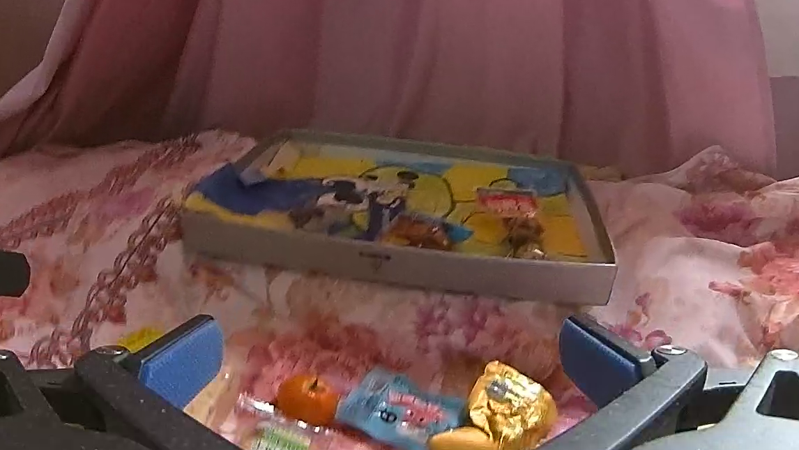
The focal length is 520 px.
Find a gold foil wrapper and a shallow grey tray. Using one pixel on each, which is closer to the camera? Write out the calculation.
Gold foil wrapper: pixel (514, 401), depth: about 31.9 cm
Shallow grey tray: pixel (385, 265), depth: about 38.7 cm
Comparison: 31.9 < 38.7
Closer: gold foil wrapper
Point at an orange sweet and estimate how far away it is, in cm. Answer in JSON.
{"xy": [307, 399], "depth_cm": 30.4}
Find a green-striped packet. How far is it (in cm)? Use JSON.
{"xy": [281, 443], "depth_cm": 25.8}
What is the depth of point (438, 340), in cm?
37.1
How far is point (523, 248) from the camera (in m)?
0.411
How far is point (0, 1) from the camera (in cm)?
91.8
